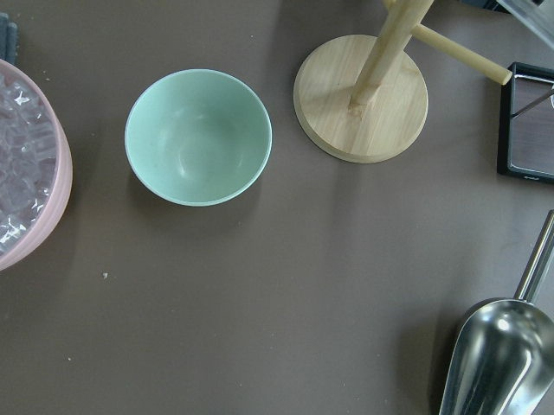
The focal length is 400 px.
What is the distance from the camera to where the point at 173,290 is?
39.3 centimetres

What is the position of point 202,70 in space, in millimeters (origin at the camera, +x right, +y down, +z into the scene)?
(-72, -130, 382)

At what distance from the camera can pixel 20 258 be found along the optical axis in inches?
12.89

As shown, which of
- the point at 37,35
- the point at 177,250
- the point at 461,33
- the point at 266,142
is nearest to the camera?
the point at 266,142

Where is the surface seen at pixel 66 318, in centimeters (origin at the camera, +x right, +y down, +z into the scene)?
(-20.2, 10.7, 38.1)

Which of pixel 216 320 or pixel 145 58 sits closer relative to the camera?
pixel 216 320

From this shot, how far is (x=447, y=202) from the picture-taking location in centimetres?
43.2

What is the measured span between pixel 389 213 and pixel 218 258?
0.606 ft

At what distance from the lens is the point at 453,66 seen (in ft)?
1.531

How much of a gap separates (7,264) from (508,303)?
43.5 cm

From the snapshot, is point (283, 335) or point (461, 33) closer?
point (283, 335)

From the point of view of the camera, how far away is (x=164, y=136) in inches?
15.92

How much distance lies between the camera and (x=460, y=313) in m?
0.408

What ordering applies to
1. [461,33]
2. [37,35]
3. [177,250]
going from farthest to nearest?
[461,33], [37,35], [177,250]

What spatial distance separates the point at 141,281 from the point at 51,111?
0.569 feet

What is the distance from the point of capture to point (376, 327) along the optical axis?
0.399 meters

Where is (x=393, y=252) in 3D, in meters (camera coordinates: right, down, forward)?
(0.120, 0.049, 0.416)

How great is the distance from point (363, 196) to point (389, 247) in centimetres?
6.0

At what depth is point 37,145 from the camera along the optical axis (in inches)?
13.40

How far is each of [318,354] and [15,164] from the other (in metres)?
0.326

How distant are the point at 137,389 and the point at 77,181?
0.214 metres

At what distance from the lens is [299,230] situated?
41.4cm

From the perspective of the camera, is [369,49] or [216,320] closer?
[216,320]
